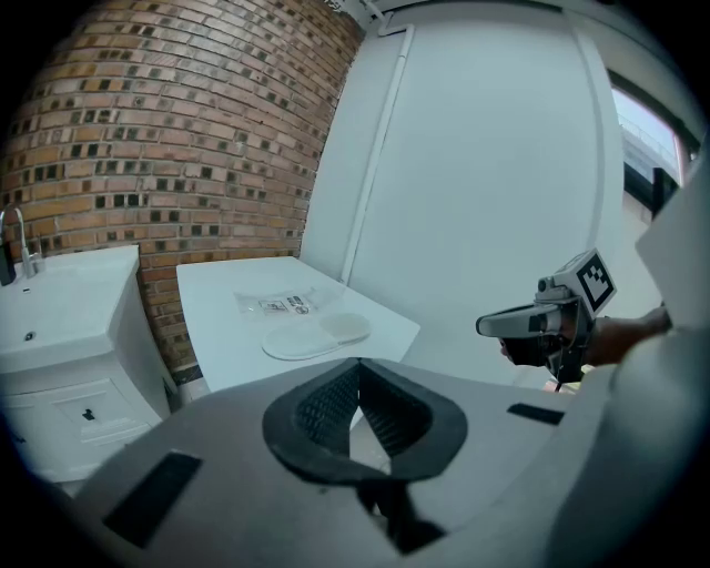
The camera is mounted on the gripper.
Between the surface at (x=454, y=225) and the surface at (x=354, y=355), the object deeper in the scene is the surface at (x=454, y=225).
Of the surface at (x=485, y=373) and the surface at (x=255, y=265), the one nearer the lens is the surface at (x=485, y=373).
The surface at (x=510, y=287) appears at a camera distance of 46 centimeters.
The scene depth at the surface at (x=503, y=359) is 48 centimeters.
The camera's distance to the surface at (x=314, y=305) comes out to 54 centimeters.
